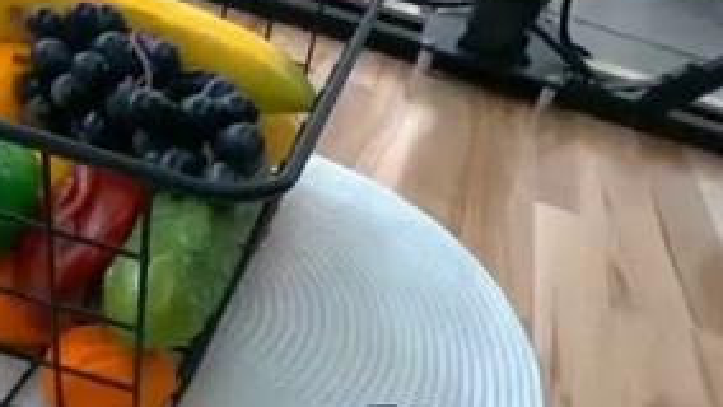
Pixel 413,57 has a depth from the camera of 730 millimeters.
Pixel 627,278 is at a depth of 475 millimeters.
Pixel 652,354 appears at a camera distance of 408 millimeters.
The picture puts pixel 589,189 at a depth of 576 millimeters.
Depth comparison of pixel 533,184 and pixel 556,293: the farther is pixel 533,184.
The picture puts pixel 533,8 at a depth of 711 millimeters.
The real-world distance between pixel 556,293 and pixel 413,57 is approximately 342 millimeters.
